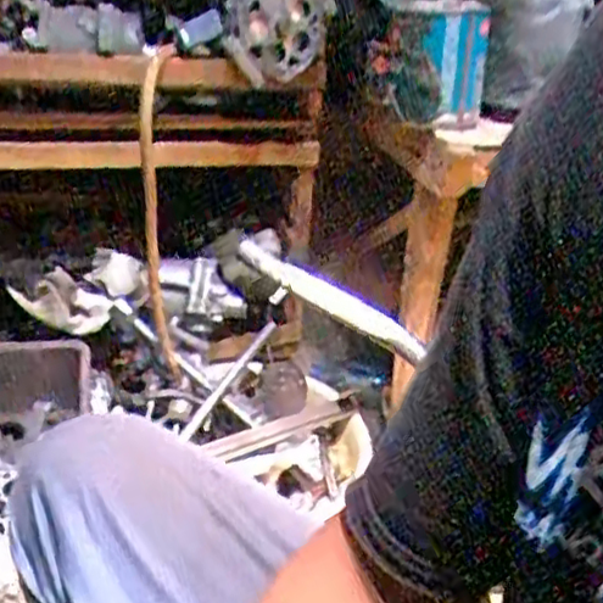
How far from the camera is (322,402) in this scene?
3.852 ft

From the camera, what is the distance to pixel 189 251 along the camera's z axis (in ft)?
3.796

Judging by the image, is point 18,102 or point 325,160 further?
point 325,160

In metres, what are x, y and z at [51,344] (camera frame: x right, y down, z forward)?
(-0.339, 0.058, 1.058)

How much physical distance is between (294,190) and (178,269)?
0.672 ft

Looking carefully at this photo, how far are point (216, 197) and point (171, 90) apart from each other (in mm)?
176

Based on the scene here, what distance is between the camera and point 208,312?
1.176 metres

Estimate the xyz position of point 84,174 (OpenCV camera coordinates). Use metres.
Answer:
(-0.296, -0.173, 1.074)

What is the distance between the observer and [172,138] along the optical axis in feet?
3.379

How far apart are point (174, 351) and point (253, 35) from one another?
0.427 m

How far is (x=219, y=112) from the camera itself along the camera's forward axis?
1.026m

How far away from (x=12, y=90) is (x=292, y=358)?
55.7cm

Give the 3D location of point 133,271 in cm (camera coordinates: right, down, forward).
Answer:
(-26.8, -4.8, 125.1)

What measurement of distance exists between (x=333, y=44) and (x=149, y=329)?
1.529ft

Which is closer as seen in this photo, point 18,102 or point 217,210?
point 18,102

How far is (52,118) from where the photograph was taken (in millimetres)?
1002

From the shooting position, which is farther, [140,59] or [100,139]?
[100,139]

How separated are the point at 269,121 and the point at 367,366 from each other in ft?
1.477

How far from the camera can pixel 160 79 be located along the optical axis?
102.5 centimetres

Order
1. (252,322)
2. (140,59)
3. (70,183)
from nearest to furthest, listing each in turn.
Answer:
1. (140,59)
2. (70,183)
3. (252,322)

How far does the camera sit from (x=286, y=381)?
3.979ft

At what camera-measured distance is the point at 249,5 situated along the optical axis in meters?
0.980

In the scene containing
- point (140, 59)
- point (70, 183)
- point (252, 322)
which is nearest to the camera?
point (140, 59)
